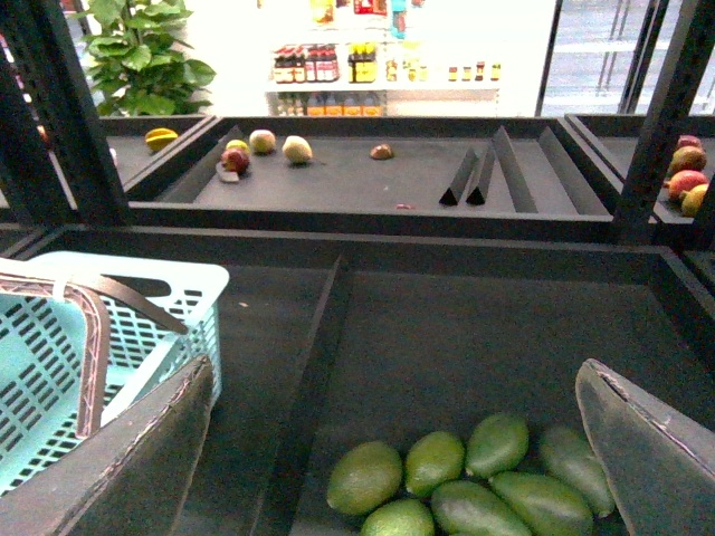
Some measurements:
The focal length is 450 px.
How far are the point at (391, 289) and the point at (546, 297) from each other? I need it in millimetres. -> Approx. 277 mm.
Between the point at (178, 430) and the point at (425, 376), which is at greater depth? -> The point at (425, 376).
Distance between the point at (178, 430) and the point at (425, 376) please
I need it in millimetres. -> Approx. 583 mm.
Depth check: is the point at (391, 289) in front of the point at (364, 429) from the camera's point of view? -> No.
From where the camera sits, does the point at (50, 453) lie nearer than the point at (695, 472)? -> No.
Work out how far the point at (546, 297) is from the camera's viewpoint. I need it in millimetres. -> Approx. 791 mm.
